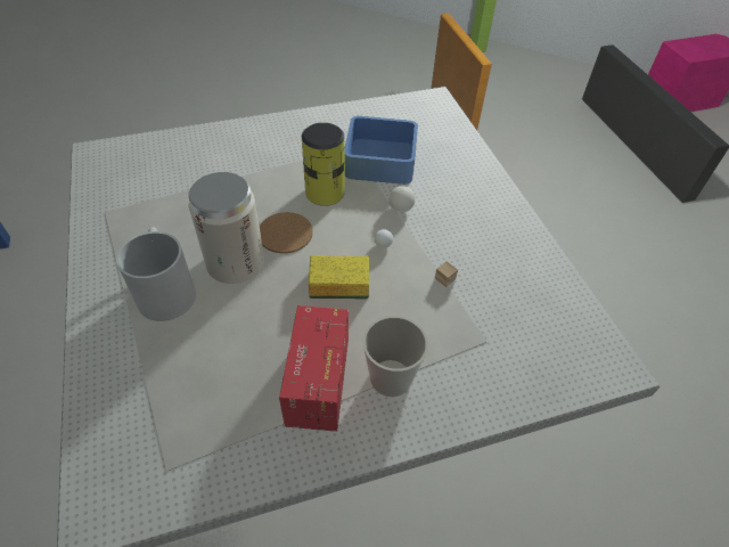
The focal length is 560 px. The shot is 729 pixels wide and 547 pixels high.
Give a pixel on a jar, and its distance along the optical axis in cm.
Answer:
[227,227], 71.7 cm

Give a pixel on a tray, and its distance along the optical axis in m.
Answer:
(381,144), 1.026 m

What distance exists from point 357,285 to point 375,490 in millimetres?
894

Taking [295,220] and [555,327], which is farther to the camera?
[295,220]

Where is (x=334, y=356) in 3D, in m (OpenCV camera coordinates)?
(-0.035, 0.096, 0.650)

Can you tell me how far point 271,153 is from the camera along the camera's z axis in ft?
3.305

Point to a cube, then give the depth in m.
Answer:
[445,274], 0.804 m

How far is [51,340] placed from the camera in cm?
174.2

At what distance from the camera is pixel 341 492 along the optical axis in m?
1.467

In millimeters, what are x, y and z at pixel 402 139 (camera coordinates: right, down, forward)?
(70, -246, 1025)

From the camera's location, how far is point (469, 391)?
711mm

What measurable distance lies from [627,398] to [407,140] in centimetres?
57.1

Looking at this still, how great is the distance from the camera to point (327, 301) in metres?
0.795

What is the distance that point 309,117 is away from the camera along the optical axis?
1079 millimetres

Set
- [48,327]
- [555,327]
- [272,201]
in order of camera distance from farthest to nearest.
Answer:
1. [48,327]
2. [272,201]
3. [555,327]

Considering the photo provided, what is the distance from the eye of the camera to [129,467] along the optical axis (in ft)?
2.091

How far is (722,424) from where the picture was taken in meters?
1.622

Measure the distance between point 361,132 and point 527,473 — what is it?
3.414 ft

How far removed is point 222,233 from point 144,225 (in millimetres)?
230

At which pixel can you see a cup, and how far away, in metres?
(394, 351), 0.719 metres

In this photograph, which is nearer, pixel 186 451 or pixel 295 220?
pixel 186 451
